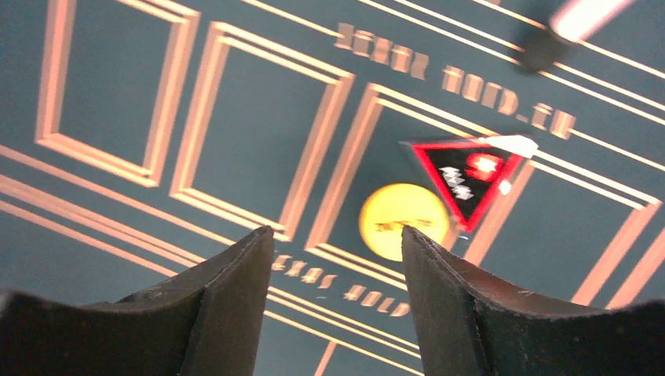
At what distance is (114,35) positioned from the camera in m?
0.19

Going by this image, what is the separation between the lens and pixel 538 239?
19.7 cm

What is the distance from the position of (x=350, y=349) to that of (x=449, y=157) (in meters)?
0.14

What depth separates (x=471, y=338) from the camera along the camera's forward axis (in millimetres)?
73

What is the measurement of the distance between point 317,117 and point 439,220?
9.1 centimetres

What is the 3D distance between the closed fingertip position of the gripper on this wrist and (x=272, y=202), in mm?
75

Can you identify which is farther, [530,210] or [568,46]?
[530,210]

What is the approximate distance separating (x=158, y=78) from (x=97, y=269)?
142 millimetres

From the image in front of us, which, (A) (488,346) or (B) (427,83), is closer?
(A) (488,346)

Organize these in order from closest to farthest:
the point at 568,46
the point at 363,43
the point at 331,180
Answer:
the point at 568,46
the point at 363,43
the point at 331,180

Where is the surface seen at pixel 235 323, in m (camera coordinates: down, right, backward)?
(0.037, -0.029, -0.096)

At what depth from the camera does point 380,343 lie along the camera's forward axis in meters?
0.23

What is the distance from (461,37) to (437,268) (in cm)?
13.1

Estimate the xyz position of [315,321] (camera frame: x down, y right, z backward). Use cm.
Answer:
(8.7, -1.6, -22.8)

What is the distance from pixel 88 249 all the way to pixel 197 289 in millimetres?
208

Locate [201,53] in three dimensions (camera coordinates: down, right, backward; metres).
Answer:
(-0.078, -0.077, -0.189)

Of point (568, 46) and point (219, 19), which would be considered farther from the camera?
point (219, 19)

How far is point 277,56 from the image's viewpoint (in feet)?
0.61

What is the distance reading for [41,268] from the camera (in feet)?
0.79

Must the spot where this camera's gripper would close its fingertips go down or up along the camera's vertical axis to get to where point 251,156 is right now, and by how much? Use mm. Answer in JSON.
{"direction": "up", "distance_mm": 48}

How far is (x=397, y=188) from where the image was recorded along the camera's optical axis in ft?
0.64

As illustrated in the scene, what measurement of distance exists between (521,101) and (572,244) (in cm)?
8.9

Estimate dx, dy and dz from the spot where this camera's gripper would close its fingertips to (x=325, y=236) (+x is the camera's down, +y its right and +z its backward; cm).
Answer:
(0.1, -0.7, -6.3)

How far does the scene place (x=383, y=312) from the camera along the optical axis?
22.1 cm

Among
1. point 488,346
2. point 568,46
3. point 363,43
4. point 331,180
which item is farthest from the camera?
point 331,180

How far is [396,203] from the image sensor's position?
0.647 feet

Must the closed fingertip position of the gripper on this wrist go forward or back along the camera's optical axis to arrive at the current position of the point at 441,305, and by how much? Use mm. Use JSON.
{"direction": "back", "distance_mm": 54}
